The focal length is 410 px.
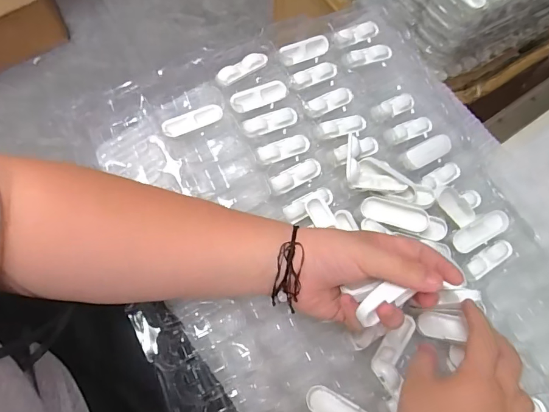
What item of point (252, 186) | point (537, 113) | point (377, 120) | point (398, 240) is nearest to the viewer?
point (398, 240)

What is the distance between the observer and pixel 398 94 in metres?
0.478

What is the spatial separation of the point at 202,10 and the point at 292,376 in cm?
122.5

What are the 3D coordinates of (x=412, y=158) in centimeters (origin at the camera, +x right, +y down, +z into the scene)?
(14.8, -5.1, 44.0)

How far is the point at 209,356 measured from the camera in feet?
1.192

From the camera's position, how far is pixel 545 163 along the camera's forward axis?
535 millimetres

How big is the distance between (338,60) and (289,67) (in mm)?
66

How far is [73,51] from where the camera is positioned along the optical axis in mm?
1366

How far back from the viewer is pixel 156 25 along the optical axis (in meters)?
1.392

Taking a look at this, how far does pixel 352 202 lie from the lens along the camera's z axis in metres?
0.435

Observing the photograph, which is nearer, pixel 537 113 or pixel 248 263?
pixel 248 263

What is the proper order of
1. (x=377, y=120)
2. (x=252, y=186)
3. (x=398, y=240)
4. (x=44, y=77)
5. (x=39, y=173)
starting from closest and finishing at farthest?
(x=39, y=173)
(x=398, y=240)
(x=252, y=186)
(x=377, y=120)
(x=44, y=77)

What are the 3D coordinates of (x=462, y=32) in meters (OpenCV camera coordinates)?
(0.247, -0.228, 0.538)

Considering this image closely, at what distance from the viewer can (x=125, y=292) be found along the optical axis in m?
0.313

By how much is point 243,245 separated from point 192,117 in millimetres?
164

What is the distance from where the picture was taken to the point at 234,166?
1.356ft

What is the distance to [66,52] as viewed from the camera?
1.369 metres

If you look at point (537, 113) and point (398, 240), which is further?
point (537, 113)

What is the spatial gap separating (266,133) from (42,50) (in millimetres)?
1178

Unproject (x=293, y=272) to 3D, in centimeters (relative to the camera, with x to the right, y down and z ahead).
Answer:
(1.5, 5.2, 32.2)

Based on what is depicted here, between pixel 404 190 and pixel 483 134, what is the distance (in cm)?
15.7

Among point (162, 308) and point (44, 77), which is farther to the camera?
point (44, 77)

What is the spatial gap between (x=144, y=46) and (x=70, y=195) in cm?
132.3
